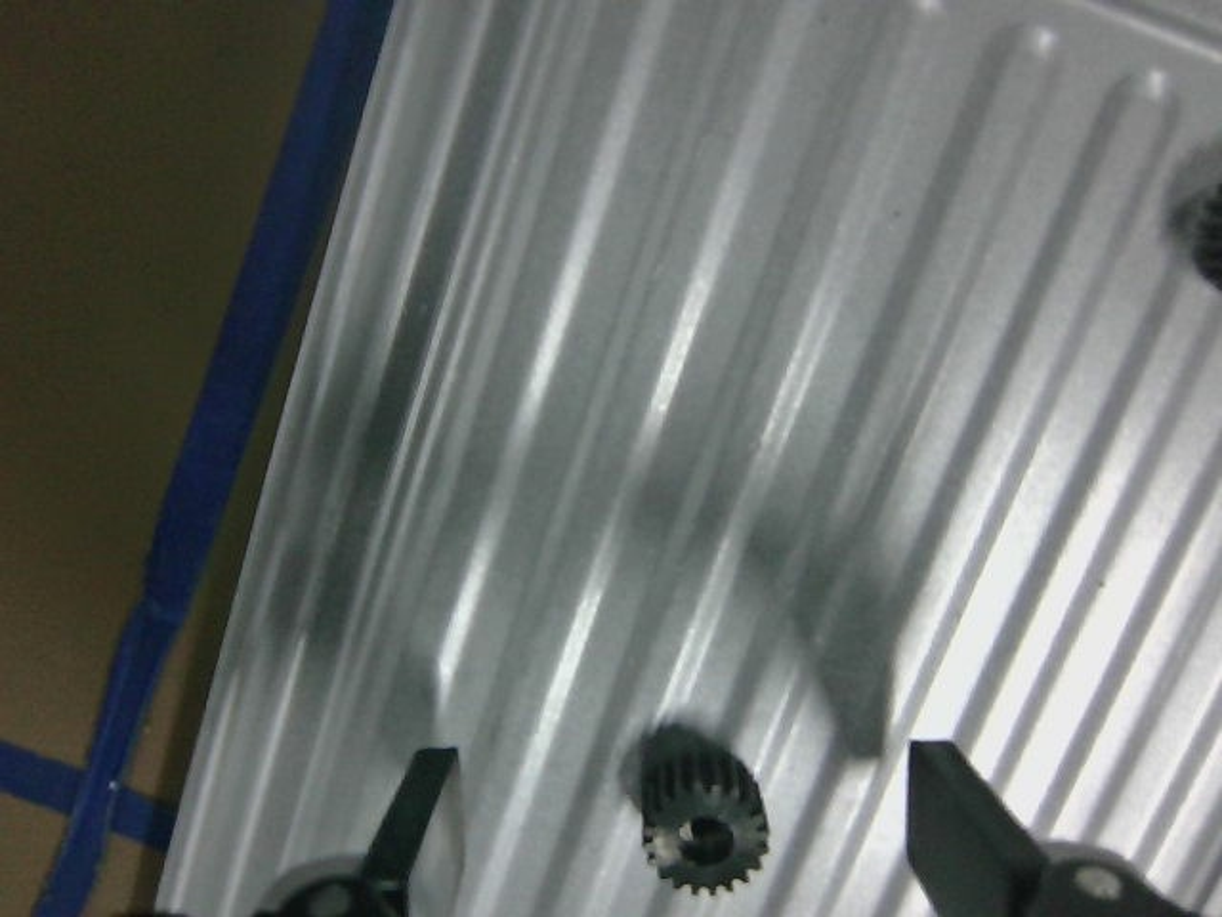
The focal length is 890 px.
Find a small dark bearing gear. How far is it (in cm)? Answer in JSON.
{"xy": [705, 812], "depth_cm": 14.8}
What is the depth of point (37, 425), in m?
0.148
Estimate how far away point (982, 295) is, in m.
0.142
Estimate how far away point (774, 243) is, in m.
0.141
